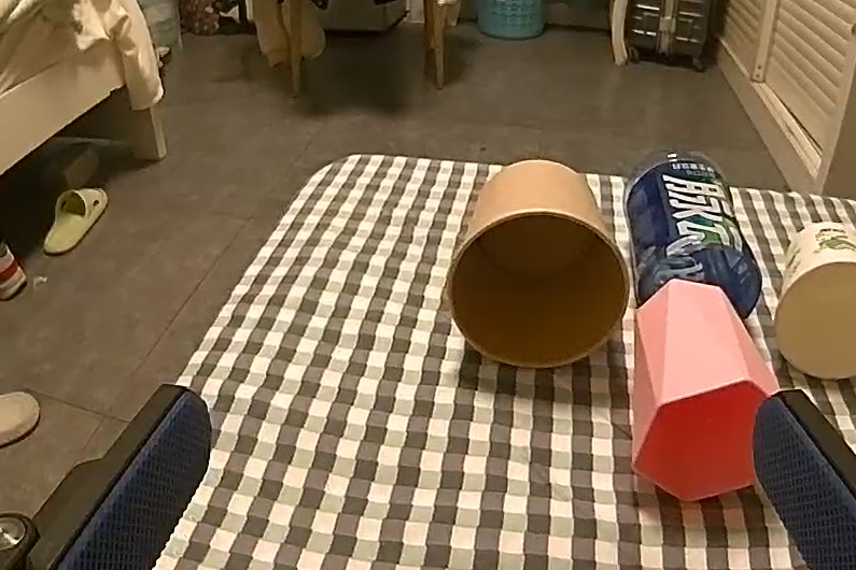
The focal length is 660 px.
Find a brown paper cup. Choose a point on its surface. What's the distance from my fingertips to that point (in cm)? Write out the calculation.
Where the fingertips would meet: pixel (478, 378), depth ≈ 13.1 cm
Brown paper cup: pixel (538, 265), depth ≈ 37.5 cm
Ahead = object depth − fingertip depth = 37.5 − 13.1 = 24.4 cm
Right of the fingertips ≈ 3.4 cm
Down from the fingertips ≈ -0.1 cm
Distance = √(ahead² + right² + down²) = √(24.4² + 3.4² + (-0.1)²) = 24.6 cm
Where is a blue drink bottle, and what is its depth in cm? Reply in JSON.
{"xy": [687, 227], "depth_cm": 33.1}
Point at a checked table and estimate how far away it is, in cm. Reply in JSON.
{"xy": [460, 556], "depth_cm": 23.1}
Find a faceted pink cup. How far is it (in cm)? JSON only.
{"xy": [696, 393], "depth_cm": 23.6}
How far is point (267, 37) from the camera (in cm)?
200.4
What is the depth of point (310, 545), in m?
0.23
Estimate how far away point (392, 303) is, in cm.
36.6
